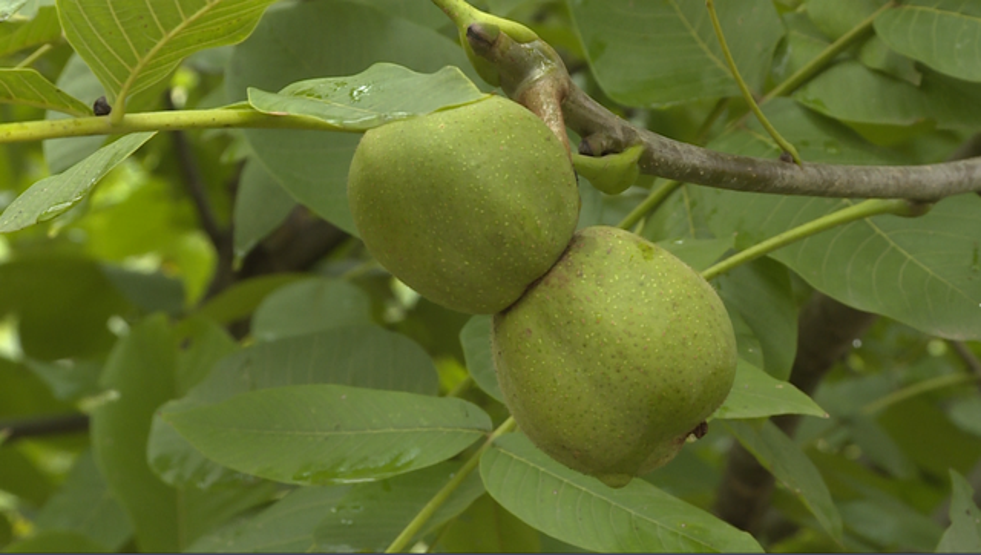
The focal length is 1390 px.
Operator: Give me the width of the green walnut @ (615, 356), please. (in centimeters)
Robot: 4.4 centimeters.
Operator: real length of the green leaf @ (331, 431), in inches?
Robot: 2.9 inches.
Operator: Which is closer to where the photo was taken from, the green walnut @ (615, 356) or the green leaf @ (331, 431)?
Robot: The green walnut.
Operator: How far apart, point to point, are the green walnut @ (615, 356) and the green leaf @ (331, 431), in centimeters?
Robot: 10.3 centimeters.
